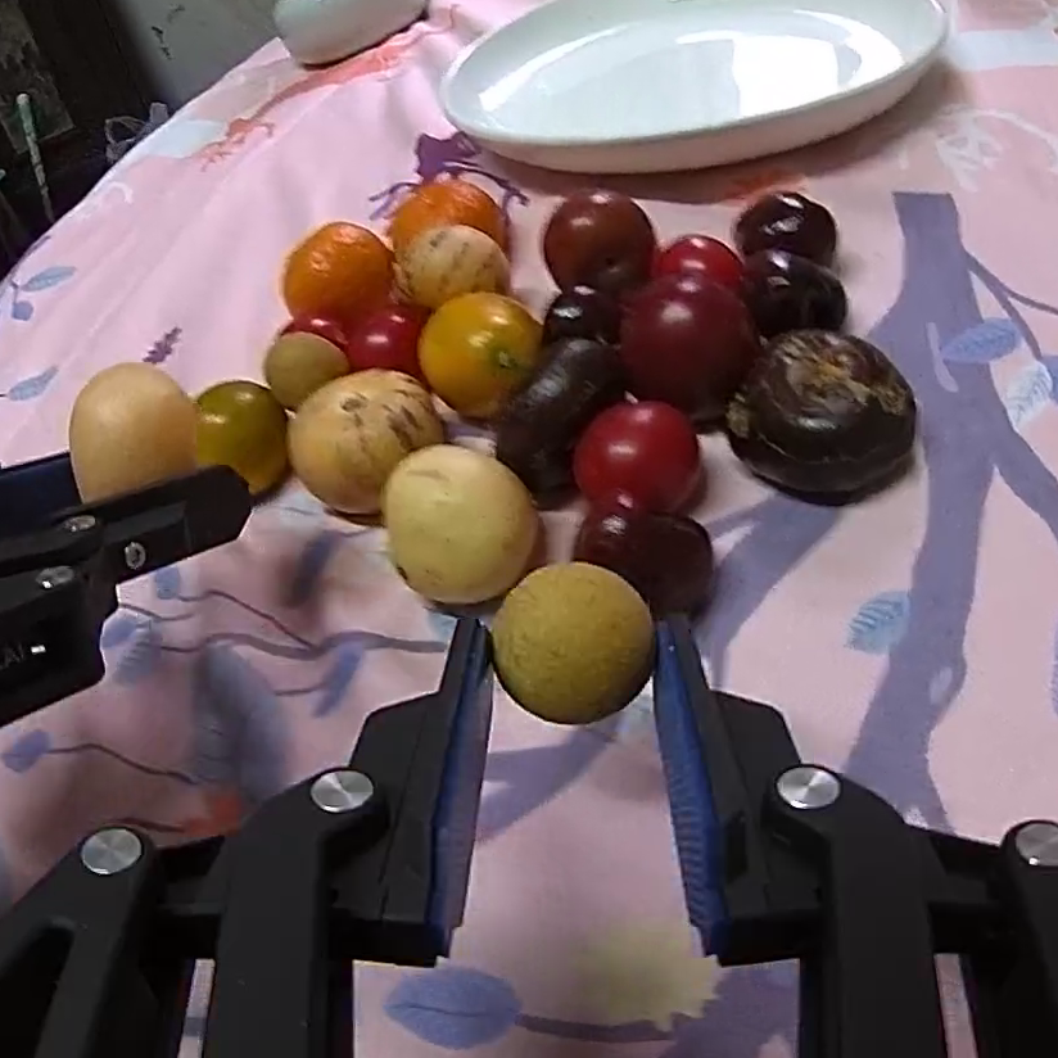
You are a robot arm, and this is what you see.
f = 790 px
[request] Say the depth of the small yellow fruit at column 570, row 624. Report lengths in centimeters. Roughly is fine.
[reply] 11 cm
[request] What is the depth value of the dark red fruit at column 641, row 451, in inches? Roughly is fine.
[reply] 7 in
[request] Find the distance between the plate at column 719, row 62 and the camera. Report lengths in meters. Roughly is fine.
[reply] 0.38 m
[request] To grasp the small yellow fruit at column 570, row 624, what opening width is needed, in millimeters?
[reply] 23 mm
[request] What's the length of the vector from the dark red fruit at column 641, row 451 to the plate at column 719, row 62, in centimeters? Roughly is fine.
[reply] 28 cm
